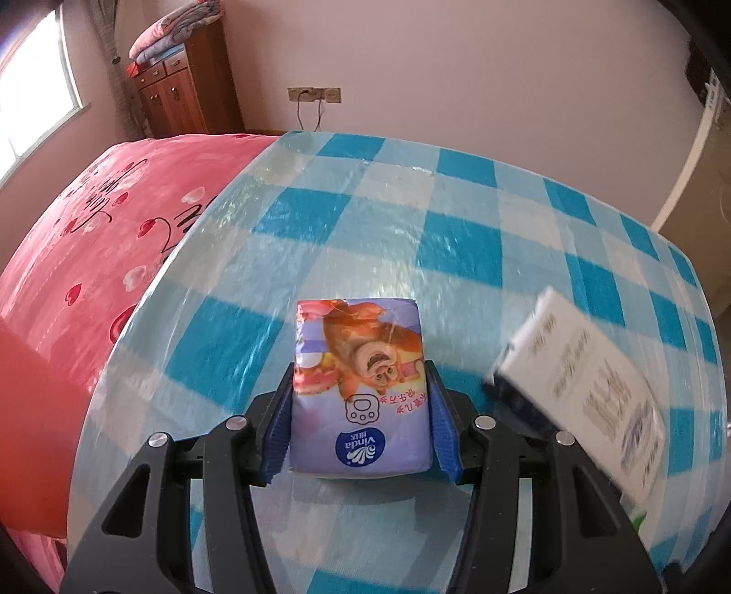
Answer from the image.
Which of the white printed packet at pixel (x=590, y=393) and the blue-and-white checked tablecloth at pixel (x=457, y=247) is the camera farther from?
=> blue-and-white checked tablecloth
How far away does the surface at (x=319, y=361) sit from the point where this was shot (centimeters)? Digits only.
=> 10.4
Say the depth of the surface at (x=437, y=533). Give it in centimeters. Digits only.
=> 8.6
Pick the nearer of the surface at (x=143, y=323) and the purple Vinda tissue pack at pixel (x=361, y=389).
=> purple Vinda tissue pack at pixel (x=361, y=389)
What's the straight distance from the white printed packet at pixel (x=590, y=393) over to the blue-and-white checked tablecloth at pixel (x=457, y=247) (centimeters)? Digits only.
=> 12.1
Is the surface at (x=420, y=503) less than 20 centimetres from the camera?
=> yes
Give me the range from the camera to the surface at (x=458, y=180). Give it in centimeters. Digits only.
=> 21.8
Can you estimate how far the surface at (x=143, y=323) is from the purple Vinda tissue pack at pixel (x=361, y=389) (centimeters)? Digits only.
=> 14.7
